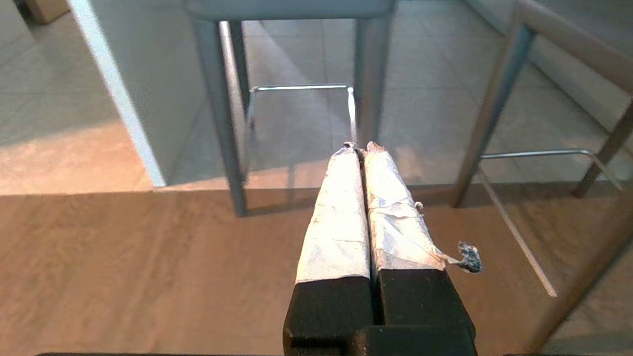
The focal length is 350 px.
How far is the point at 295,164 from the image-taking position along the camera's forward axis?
1109mm

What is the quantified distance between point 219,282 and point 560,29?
81.5 cm

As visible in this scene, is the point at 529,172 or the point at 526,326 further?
the point at 529,172

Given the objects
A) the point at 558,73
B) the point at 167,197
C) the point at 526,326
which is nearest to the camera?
the point at 526,326

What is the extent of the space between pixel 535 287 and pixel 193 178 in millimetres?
953

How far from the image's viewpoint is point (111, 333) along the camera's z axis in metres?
0.738

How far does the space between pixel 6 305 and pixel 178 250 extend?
36.5 cm

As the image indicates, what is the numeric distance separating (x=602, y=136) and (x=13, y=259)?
1.797 metres

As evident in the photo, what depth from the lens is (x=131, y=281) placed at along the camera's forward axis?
0.822m

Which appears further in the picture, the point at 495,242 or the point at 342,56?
the point at 342,56

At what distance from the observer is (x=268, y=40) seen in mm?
1838

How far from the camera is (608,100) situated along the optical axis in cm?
114.5

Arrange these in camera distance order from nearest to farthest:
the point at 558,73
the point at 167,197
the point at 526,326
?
the point at 526,326
the point at 167,197
the point at 558,73

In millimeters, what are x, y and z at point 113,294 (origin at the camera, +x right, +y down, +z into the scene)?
(-457, 263, 799)

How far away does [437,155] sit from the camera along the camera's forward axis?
113.0 cm

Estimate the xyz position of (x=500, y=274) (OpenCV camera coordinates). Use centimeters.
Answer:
(43.9, 22.9, 81.6)

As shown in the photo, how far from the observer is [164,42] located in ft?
3.425

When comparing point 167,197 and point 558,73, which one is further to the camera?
point 558,73

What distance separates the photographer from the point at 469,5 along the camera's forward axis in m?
2.138

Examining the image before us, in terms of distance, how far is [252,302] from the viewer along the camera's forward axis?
2.558 feet

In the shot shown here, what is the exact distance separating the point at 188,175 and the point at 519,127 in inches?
44.72

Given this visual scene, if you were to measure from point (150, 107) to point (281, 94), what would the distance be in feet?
1.868

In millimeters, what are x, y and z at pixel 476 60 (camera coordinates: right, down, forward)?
(754, -552, 1611)
